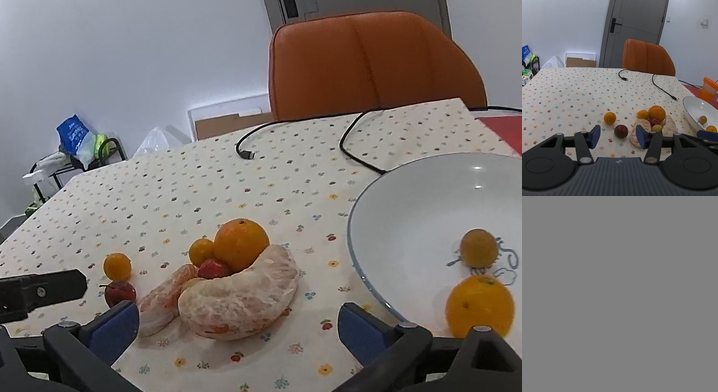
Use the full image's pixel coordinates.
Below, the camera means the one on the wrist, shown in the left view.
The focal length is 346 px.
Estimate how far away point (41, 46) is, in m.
1.629
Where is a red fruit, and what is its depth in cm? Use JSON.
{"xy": [214, 269], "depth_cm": 24.0}
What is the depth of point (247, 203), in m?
0.341
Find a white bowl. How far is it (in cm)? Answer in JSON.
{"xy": [412, 194], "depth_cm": 24.2}
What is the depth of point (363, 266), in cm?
17.7
